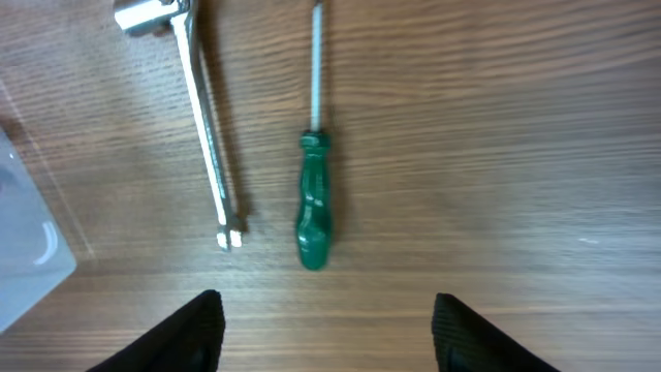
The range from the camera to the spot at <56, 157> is 19.2 cm.
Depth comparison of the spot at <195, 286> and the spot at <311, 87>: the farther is the spot at <195, 286>.
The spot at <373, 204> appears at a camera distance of 17.3 cm.
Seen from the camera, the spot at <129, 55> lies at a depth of 16.3 cm.
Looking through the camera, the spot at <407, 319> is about 19.7 cm away.
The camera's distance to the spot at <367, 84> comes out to 15.2 cm.
